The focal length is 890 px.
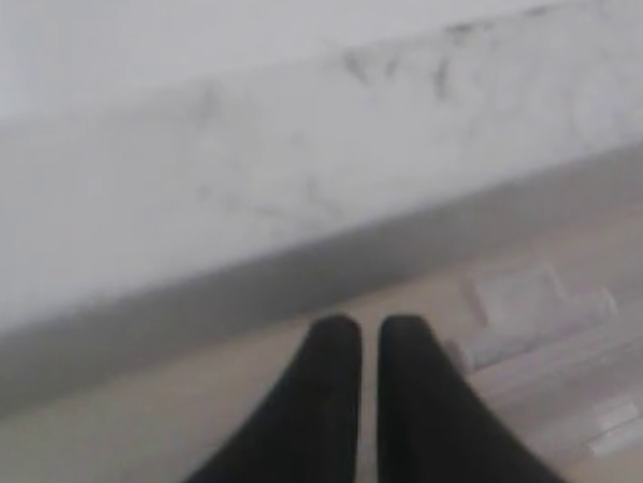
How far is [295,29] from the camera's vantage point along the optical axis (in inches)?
3.01

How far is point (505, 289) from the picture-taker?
0.116 metres

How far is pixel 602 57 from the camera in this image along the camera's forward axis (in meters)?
0.077

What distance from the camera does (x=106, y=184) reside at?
2.53 inches

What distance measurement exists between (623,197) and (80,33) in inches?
2.00

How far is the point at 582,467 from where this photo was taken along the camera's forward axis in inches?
10.98

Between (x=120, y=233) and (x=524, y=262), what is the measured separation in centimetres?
6.8

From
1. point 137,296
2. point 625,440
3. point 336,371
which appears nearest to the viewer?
point 137,296

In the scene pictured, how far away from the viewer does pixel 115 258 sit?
6.2cm

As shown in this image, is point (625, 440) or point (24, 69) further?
point (625, 440)

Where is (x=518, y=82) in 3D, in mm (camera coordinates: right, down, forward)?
(17, -14, 75)

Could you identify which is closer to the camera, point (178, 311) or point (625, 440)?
point (178, 311)

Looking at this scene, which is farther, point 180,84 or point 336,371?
point 336,371

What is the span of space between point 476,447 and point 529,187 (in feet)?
0.084

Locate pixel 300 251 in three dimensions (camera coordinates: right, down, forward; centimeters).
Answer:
(-0.2, 0.1, 6.6)

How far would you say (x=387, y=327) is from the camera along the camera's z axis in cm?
11.1

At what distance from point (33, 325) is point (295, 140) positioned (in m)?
0.023

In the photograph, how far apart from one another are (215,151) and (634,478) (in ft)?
0.824

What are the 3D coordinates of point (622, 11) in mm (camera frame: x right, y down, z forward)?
(28, -21, 81)

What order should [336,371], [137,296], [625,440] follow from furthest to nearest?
1. [625,440]
2. [336,371]
3. [137,296]

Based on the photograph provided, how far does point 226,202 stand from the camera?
0.065m

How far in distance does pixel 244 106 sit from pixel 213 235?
0.45 inches

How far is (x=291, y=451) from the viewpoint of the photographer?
82 mm
